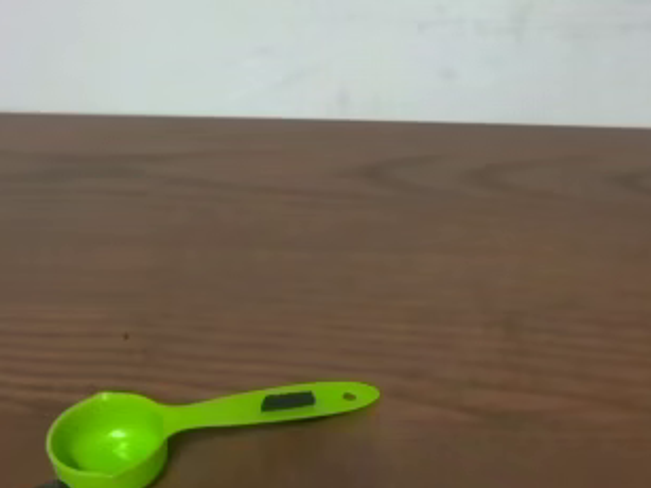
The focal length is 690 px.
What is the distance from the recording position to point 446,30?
1.837 ft

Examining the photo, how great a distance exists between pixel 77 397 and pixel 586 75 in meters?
0.456

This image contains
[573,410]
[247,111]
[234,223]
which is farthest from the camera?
[247,111]

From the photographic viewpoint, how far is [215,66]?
60.0 cm

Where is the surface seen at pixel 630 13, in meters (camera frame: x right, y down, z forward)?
(0.244, -0.185, 0.533)

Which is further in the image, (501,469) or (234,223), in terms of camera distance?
(234,223)

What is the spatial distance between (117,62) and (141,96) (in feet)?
0.104

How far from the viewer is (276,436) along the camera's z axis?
0.308 metres

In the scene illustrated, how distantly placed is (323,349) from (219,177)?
21.1 centimetres

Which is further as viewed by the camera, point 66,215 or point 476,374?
point 66,215

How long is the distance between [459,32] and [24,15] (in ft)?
1.138

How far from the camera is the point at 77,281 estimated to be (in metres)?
0.419

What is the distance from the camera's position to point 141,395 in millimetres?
334

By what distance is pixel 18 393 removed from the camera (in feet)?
1.121

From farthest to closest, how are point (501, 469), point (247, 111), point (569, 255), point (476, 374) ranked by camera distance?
1. point (247, 111)
2. point (569, 255)
3. point (476, 374)
4. point (501, 469)

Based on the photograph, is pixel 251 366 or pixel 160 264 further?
pixel 160 264

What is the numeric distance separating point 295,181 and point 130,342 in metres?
0.191

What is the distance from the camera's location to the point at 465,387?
326 mm

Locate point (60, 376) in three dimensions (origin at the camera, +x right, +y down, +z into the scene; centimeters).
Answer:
(-12.7, 6.5, 35.0)

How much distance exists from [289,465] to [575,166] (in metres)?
0.345

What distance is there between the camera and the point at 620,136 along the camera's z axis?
56.3 centimetres

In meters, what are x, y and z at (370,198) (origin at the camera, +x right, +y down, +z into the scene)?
(0.033, -0.031, 0.488)

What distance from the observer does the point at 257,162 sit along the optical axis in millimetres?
544
